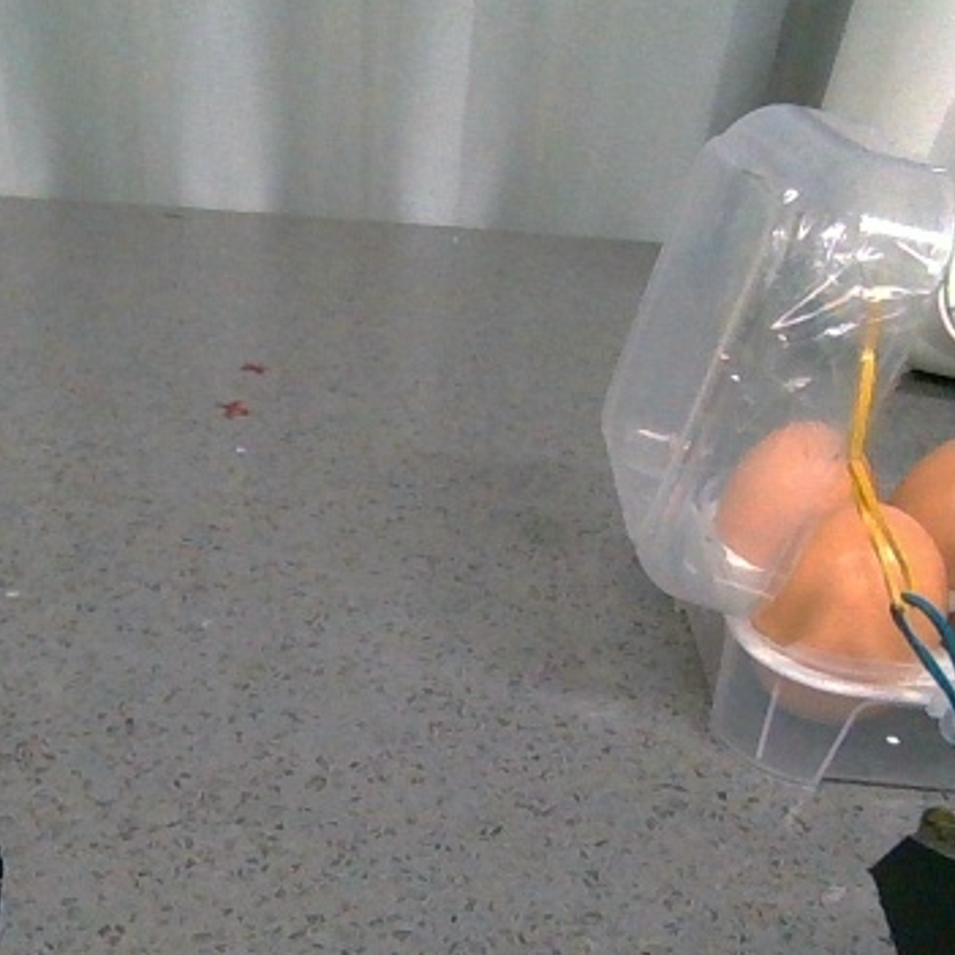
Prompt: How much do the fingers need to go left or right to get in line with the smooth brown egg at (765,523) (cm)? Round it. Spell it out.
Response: Right by nine centimetres

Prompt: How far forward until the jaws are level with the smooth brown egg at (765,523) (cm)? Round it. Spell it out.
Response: Fifteen centimetres

